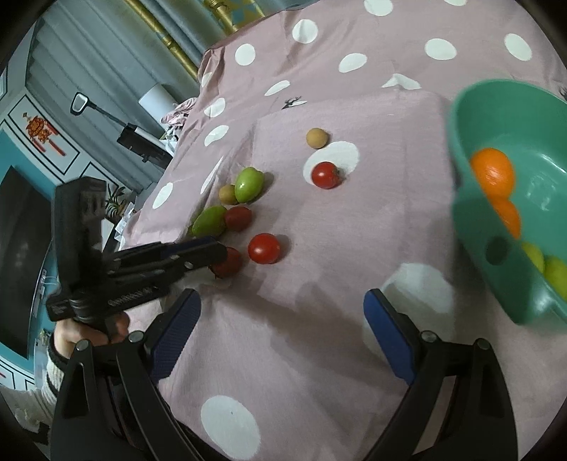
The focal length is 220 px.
**Question:** which of the green mango seen at 209,225 and the tomato seen at 264,248 does the camera see from farther away
**Answer:** The green mango

**Question:** To grasp the tomato seen at 264,248, what opening width is needed in inches?
**Answer:** 1.2 inches

